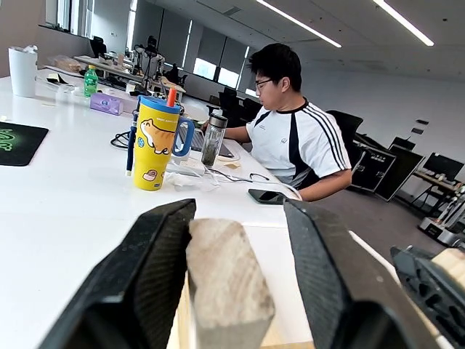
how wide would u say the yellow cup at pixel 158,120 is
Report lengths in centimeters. About 13.5 centimeters.
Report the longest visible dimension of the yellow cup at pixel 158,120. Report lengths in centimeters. I'd put the yellow cup at pixel 158,120 at 20.6 centimeters.
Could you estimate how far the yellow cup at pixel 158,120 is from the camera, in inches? The yellow cup at pixel 158,120 sits about 18.8 inches away.
